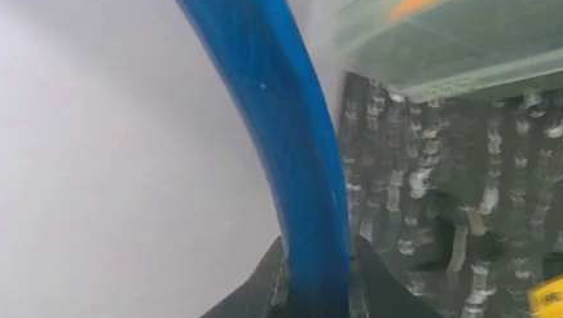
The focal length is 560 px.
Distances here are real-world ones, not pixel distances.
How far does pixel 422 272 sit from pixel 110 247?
0.467 metres

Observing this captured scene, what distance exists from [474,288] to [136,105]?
55.4cm

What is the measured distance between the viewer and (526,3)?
1.015 ft

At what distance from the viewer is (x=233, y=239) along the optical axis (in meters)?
0.913

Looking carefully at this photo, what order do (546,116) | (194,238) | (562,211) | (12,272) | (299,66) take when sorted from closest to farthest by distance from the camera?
1. (299,66)
2. (562,211)
3. (546,116)
4. (12,272)
5. (194,238)

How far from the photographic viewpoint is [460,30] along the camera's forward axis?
36.7cm

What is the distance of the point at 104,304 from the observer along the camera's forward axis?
0.846 meters

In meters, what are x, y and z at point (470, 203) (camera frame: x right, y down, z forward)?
(0.198, 0.047, 0.572)

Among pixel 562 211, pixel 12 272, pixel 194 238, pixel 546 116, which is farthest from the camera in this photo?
pixel 194 238

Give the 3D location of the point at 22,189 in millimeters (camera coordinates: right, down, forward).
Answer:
(-356, 43, 806)

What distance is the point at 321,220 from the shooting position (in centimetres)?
9.7

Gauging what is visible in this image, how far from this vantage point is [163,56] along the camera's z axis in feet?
2.849

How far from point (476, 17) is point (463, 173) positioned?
276 millimetres

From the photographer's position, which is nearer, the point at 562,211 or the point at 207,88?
the point at 562,211

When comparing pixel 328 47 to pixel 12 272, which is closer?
pixel 328 47

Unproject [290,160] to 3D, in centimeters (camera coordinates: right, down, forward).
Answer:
(0.2, 0.0, 9.0)

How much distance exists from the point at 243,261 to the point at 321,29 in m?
0.519

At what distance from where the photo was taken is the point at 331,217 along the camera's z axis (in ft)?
0.323

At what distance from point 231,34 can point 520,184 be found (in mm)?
490

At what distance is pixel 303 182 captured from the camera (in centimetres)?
9.3

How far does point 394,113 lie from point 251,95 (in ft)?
2.226

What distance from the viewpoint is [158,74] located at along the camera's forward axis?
86.6 centimetres
